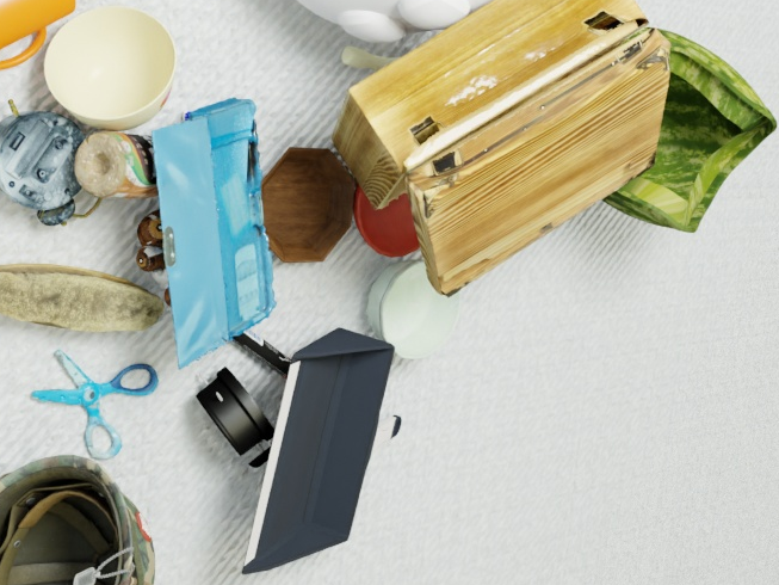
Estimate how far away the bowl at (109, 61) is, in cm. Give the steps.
Edges: (42, 66), (176, 66)
True span ≈ 12.3 cm
Span in pixels = 176 − 42 = 134 px
Focal length ≈ 1090 px
Depth = focal length × true span / span in pixels = 1090 × 12.3 / 134 = 100.1 cm
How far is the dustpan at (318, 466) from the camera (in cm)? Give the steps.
Edges: (348, 329), (293, 561)
True span ≈ 26.1 cm
Span in pixels = √((348 − 293)² + (561 − 329)²) = 238 px
Depth = focal length × true span / span in pixels = 1090 × 26.1 / 238 = 119.5 cm
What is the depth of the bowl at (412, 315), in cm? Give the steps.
Edges: (377, 276), (444, 343)
True span ≈ 10.9 cm
Span in pixels = √((444 − 377)² + (343 − 276)²) = 95 px
Depth = focal length × true span / span in pixels = 1090 × 10.9 / 95 = 125.1 cm
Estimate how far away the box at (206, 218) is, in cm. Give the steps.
Edges: (201, 108), (227, 341)
True span ≈ 22.5 cm
Span in pixels = √((227 − 201)² + (341 − 108)²) = 234 px
Depth = focal length × true span / span in pixels = 1090 × 22.5 / 234 = 104.8 cm
